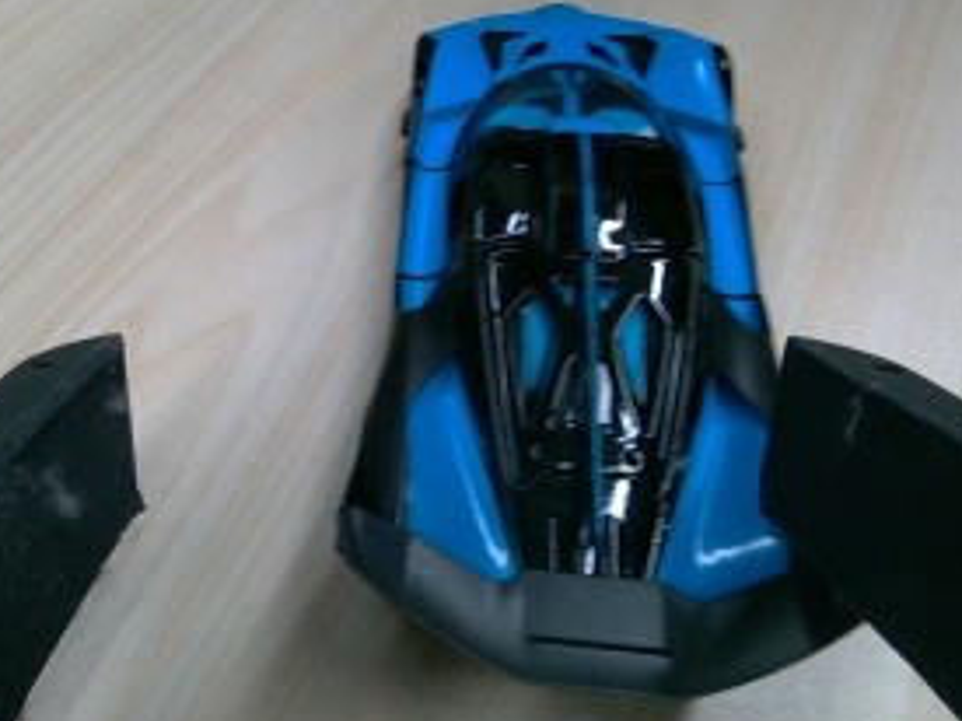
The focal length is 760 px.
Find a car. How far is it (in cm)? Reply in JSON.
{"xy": [557, 530], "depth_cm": 10.0}
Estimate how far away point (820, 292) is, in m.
0.154
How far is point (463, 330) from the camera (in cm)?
10.6
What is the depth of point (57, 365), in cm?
8.4
